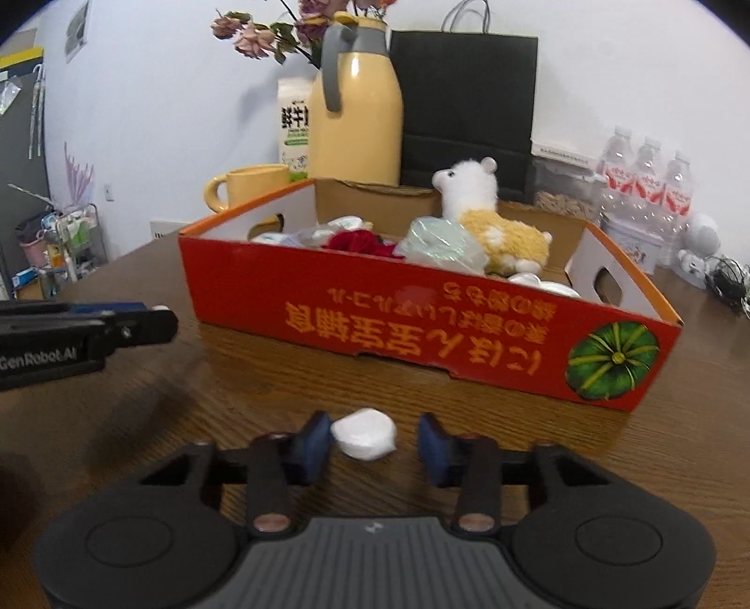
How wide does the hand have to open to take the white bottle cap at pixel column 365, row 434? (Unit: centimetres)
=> Around 2.8 centimetres across.
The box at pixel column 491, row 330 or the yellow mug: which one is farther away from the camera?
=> The more distant is the yellow mug.
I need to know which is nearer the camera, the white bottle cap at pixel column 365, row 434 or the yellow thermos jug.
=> The white bottle cap is closer to the camera.
